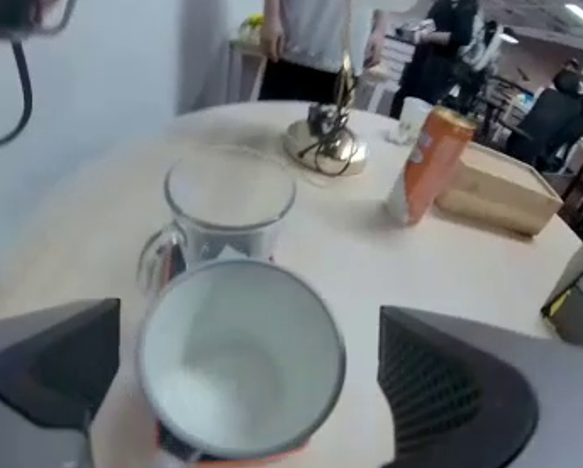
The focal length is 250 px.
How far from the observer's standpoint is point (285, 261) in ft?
0.913

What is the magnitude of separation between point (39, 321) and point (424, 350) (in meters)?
0.097

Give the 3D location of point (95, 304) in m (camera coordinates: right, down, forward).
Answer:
(-0.058, 0.024, 0.065)

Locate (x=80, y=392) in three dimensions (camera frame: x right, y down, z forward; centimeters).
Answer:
(-5.5, 4.8, 5.3)

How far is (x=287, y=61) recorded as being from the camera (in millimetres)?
813

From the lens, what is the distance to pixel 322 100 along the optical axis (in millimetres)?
876

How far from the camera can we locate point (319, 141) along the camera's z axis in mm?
417

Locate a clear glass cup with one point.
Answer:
(227,207)

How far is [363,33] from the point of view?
27.53 inches

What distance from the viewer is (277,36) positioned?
69.7 cm

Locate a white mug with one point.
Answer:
(243, 358)

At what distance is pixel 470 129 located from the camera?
26.4 cm

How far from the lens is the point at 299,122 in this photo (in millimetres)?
464
